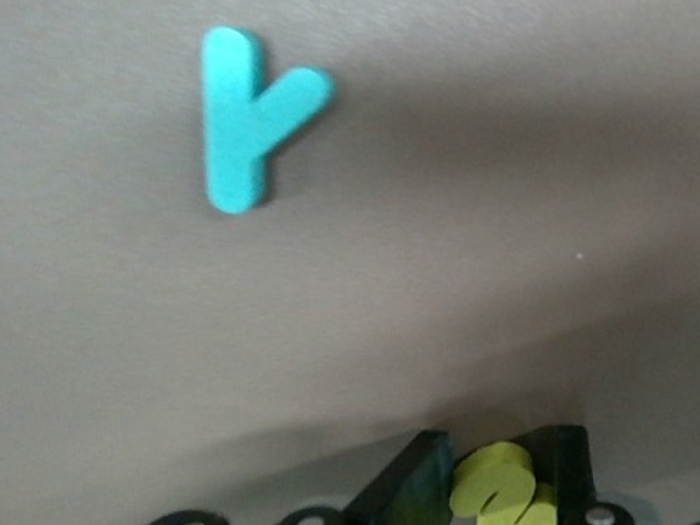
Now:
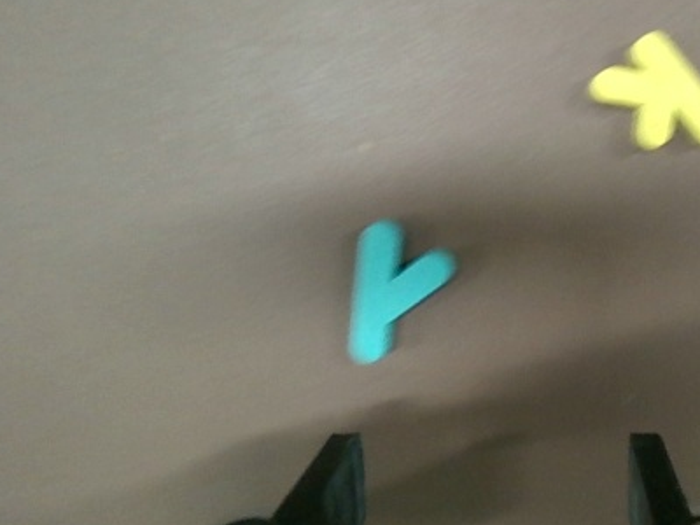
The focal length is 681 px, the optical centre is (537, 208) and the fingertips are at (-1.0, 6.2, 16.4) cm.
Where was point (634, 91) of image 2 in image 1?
out of view
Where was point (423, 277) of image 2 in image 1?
[293, 103]
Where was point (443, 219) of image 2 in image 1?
[311, 24]
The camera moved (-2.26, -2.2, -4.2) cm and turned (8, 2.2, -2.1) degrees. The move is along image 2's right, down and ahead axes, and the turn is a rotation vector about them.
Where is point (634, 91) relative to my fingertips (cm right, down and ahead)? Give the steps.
Match in image 1: out of view, so can't triangulate
Depth: about 17.4 cm
Right of the camera = (x - centre x) * depth / focal length = (634 - 537) * 17.4 / 681 = 2.5 cm
Down from the camera = (y - centre y) * depth / focal length = (91 - 208) * 17.4 / 681 = -3.0 cm
From the fingertips = (right, down, depth) - fingertips = (2.5, -3.0, 17.4) - (-1.0, 6.2, 16.4) = (3.5, -9.2, 1.0) cm
Would closing now pinch that exact spot? no
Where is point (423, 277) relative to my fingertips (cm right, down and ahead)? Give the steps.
Match in image 1: (293, 103)
Lens distortion: small
Corrected for the turn = (293, 103) rotated by (-8, -2.2, 2.1) degrees = (269, 189)
Parallax in x = 269 - 423 = -154 px
Pixels from centre = 269 - 537 = -268 px
Depth = (focal length * move right - pixels from centre * move ahead) / parallax = (681 * (-2.26) - (-268) * (-4.2)) / (-154) = (-1539.06 - 1125.6) / (-154) = -2664.66 / (-154) = 17.3 cm
Right of the camera = (x - centre x) * depth / focal length = (423 - 537) * 17.3 / 681 = -2.9 cm
Down from the camera = (y - centre y) * depth / focal length = (277 - 208) * 17.3 / 681 = 1.8 cm
From the fingertips = (right, down, depth) - fingertips = (-2.9, 1.8, 17.3) - (-1.0, 6.2, 16.4) = (-1.9, -4.4, 0.9) cm
Would closing now pinch that exact spot? no
